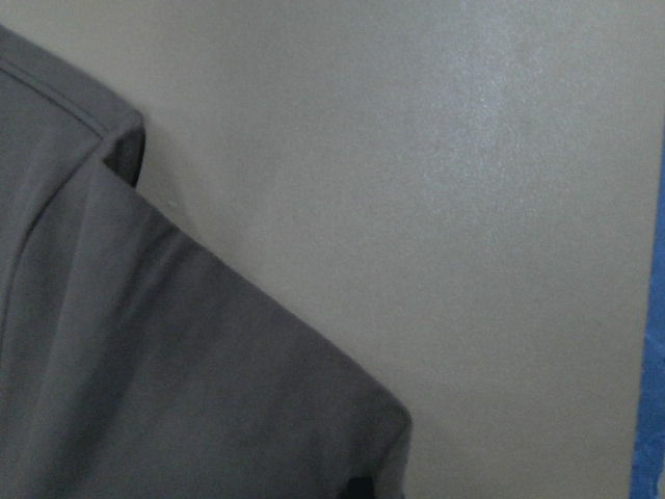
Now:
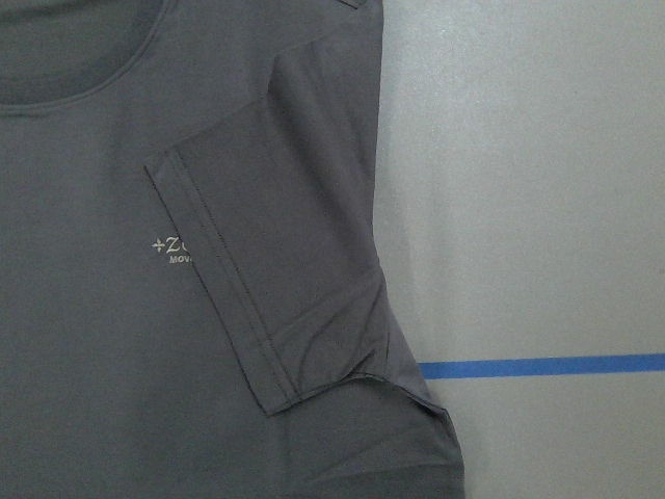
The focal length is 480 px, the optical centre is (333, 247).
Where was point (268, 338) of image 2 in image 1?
out of view
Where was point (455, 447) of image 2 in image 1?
out of view
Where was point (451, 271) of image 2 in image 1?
out of view
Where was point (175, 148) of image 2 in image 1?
out of view
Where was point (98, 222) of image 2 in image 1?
out of view
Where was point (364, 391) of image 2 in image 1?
out of view
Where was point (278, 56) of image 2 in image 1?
out of view
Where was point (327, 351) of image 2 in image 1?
out of view
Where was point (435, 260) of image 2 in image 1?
out of view
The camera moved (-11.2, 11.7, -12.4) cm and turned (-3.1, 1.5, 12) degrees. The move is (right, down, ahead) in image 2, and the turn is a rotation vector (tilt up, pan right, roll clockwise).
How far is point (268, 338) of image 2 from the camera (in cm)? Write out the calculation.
In image 1: out of view, so can't triangulate
Depth by eye ≈ 28.8 cm
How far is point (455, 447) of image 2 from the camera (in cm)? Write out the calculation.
In image 1: out of view, so can't triangulate
Depth by eye ≈ 27.6 cm
